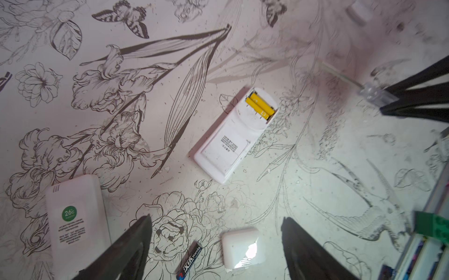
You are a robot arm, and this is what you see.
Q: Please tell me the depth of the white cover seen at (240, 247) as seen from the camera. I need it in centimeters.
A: 20.0 cm
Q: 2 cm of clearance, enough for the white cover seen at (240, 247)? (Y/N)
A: N
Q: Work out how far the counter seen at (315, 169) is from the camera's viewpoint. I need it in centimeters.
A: 24.5 cm
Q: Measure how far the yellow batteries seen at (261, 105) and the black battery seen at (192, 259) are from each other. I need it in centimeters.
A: 21.7 cm
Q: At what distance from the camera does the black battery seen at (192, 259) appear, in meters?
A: 0.194 m
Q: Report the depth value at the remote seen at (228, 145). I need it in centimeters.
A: 22.2 cm
